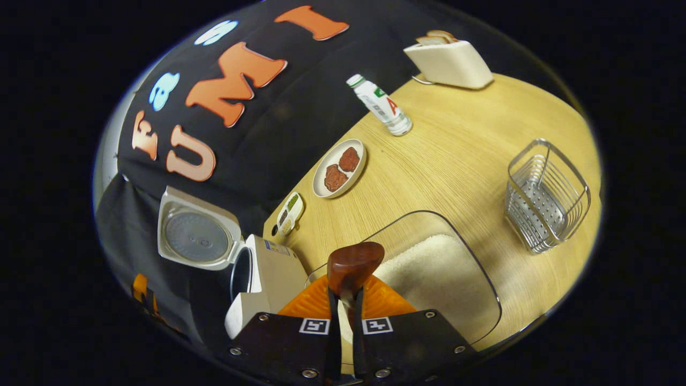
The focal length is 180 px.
Q: Tell me whether the tabletop @ (455, 161) is closer to the camera than the surface at (422, 175). Answer in JSON.
A: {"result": true}
Q: Of the surface at (311, 242) and the rice cooker @ (257, 278), which one is farther from the camera? Answer in JSON.
A: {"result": "surface at (311, 242)"}
Q: Determine the distance from the surface at (311, 242) to the tabletop @ (455, 161). [inches] Answer in JSON.
A: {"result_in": 16.4}
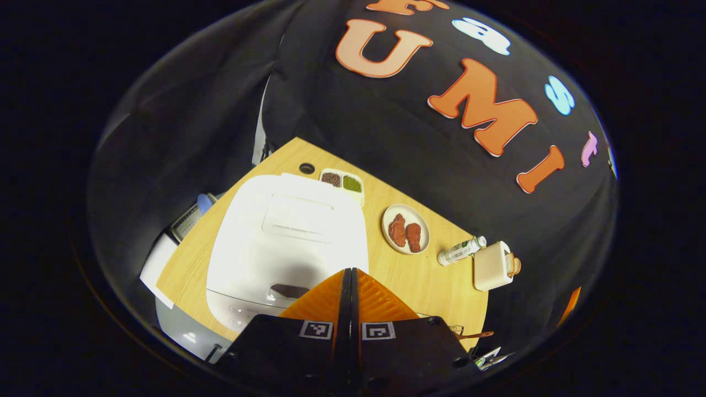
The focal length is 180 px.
Q: Tell me whether the surface at (254, 117) is closer to the camera than the wooden table @ (425, 280). Answer in JSON.
A: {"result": false}
Q: Of the surface at (246, 170) and the surface at (234, 122), which one is farther from the camera? Answer in JSON.
A: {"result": "surface at (246, 170)"}
Q: Determine the distance from the surface at (332, 148) to the wooden table @ (425, 280). [inches] Answer in JSON.
A: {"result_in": 28.8}
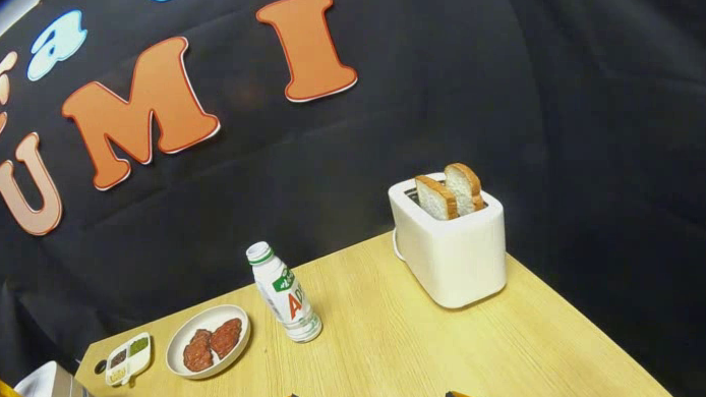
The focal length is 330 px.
Q: Tell me whether the surface at (374, 244) is closer to the camera than the white toaster @ (452, 254). Answer in JSON.
A: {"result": false}
Q: Of the small white bottle @ (285, 292) and the round pale wooden table @ (424, 361), which one is farther from the camera? Answer in JSON.
A: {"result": "small white bottle"}
Q: Determine the distance from the white toaster @ (452, 254) to the round pale wooden table @ (424, 361). [inches] Answer in JSON.
A: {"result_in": 6.8}
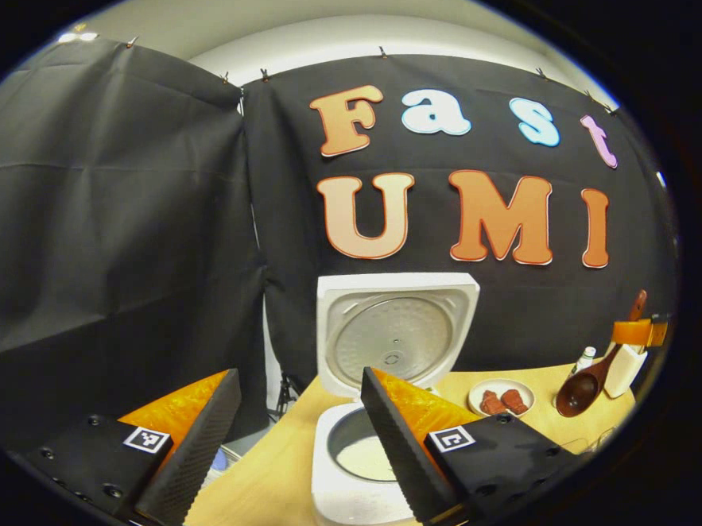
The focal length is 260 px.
Q: Tell me whether the surface at (180, 292) is closer to the camera than the open rice cooker @ (382, 355). Answer in JSON.
A: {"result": false}
Q: Of the surface at (378, 322) and the surface at (418, 428), which one is farther from the camera? Answer in JSON.
A: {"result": "surface at (378, 322)"}
Q: Determine the distance from the surface at (277, 449) to the open rice cooker @ (382, 355). [inches] Answer in JSON.
A: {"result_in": 14.0}
